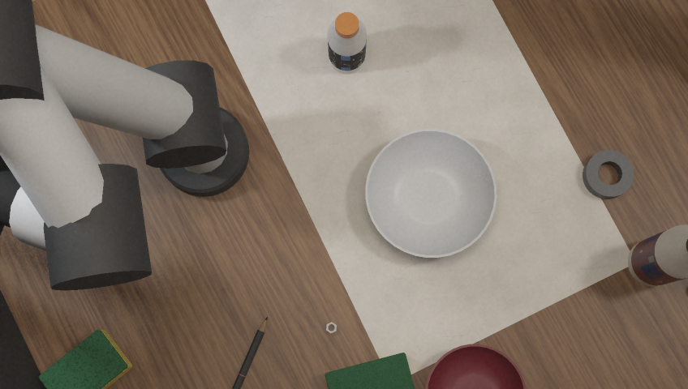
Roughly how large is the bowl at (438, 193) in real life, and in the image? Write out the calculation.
Real size ≈ 16.8 cm
Edges: (365, 193), (496, 193)
Size in the image = 496 - 365 = 131 px
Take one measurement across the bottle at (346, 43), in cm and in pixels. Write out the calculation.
Real size ≈ 4.9 cm
Edges: (328, 43), (366, 43)
Size in the image = 366 - 328 = 38 px
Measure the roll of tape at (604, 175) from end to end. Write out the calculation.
Real size ≈ 6.8 cm
Edges: (585, 185), (631, 163)
Size in the image = sqrt((631 - 585)^2 + (185 - 163)^2) = 51 px
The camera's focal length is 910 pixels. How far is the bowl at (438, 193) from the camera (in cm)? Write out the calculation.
Distance = focal length * real size / size in the image = 910 * 16.8 / 131 = 116.7 cm
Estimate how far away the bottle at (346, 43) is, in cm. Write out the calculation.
Distance = focal length * real size / size in the image = 910 * 4.9 / 38 = 117.3 cm
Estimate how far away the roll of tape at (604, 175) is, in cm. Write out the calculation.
Distance = focal length * real size / size in the image = 910 * 6.8 / 51 = 121.3 cm
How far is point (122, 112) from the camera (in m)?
0.902
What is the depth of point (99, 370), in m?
1.143
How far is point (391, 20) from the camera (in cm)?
126.2
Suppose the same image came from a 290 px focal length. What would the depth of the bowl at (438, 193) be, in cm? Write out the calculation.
Distance = focal length * real size / size in the image = 290 * 16.8 / 131 = 37.2 cm
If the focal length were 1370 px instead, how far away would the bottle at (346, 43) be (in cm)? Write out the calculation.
Distance = focal length * real size / size in the image = 1370 * 4.9 / 38 = 176.7 cm
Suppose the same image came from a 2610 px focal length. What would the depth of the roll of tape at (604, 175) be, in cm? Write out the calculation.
Distance = focal length * real size / size in the image = 2610 * 6.8 / 51 = 348.0 cm
